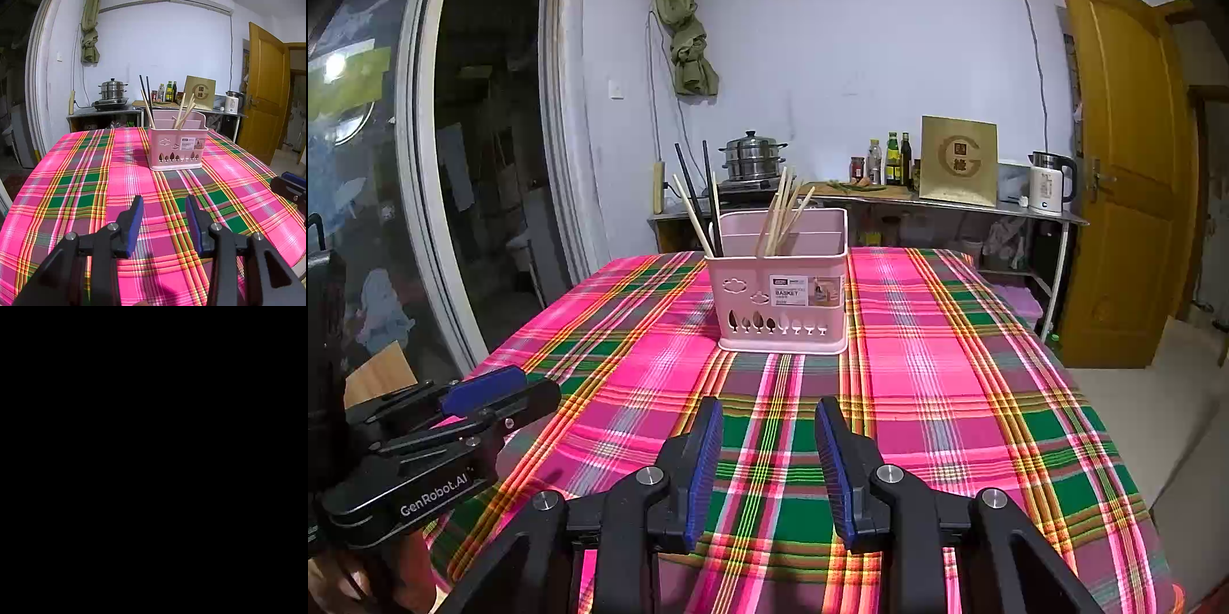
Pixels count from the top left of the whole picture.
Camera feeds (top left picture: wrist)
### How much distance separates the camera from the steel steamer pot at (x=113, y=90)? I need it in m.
1.31 meters.

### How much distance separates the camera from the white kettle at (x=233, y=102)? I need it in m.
1.24 meters.

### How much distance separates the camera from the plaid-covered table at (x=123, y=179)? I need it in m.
0.33 meters.

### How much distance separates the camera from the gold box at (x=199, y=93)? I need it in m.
1.21 meters.

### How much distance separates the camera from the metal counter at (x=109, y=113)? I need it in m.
1.22 meters.

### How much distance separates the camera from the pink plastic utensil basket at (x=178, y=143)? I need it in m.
0.35 meters.

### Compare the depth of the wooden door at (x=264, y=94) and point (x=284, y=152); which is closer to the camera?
The wooden door at (x=264, y=94).

